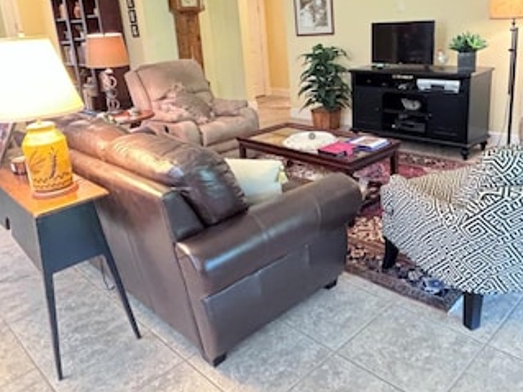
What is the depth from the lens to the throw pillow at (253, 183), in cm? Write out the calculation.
Edges: (225, 159), (287, 181)
Physical size across the view ≈ 28.4 cm
Apparent size = √((287 - 225)² + (181 - 159)²) = 66 px
Focal length ≈ 470 px
Distance = focal length · physical size / apparent size = 470 · 28.4 / 66 = 202.2 cm
